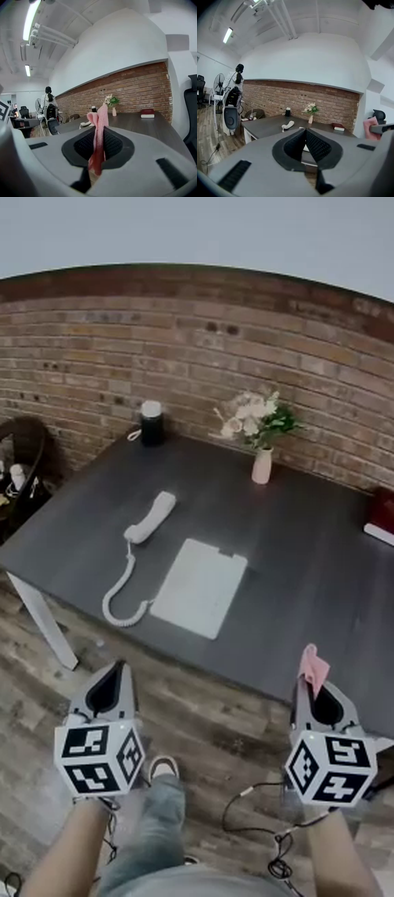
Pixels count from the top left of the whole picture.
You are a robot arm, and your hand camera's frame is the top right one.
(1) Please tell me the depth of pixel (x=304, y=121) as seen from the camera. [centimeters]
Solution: Maybe 89.1 centimeters.
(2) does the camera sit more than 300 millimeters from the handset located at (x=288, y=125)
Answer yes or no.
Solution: Yes
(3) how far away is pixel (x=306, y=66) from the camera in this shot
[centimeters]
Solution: Roughly 99.9 centimeters.
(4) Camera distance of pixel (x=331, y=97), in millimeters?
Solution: Close to 914 millimeters.
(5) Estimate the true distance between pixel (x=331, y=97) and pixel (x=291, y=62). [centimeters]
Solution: About 107.9 centimeters.
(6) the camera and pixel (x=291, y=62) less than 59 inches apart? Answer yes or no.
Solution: Yes
